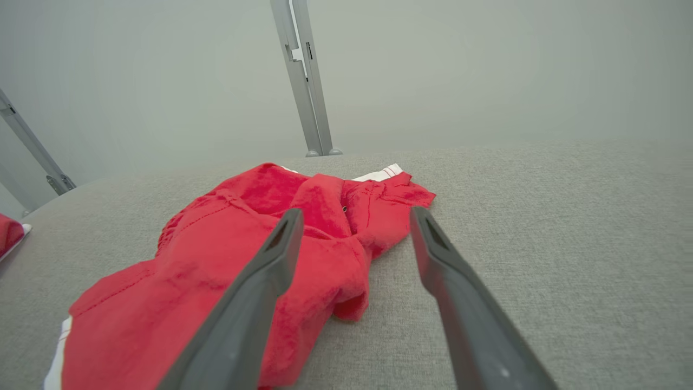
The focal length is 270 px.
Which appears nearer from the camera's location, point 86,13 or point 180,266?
point 180,266

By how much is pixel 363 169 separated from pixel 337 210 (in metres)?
0.165

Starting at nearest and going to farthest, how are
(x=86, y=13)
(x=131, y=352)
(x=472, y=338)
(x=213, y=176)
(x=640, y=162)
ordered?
1. (x=472, y=338)
2. (x=131, y=352)
3. (x=640, y=162)
4. (x=213, y=176)
5. (x=86, y=13)

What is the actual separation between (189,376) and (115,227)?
0.372m

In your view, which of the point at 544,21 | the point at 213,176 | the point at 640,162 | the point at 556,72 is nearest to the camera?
the point at 640,162

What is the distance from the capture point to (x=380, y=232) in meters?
0.202

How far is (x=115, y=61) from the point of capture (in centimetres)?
68.1

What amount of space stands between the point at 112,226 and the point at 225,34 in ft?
1.631

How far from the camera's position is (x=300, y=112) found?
0.692 metres

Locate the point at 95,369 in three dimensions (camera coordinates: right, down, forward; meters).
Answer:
(-0.133, 0.092, 0.133)

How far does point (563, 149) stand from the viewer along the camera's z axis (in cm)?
33.9

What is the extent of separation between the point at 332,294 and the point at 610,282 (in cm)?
19.5

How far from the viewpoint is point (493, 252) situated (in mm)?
211

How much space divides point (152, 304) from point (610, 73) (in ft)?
2.758

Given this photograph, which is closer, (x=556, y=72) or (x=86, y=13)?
(x=556, y=72)

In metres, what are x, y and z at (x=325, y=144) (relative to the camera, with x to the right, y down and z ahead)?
(-0.056, -0.137, 0.738)

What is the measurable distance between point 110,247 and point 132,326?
0.206 meters

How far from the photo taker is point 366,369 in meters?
0.158

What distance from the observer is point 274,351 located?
12.4cm

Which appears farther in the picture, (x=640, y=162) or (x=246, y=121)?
(x=246, y=121)

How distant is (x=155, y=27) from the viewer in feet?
2.027

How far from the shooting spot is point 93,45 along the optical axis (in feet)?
2.170

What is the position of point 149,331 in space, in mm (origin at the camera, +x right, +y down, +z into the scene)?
(-108, 75, 142)
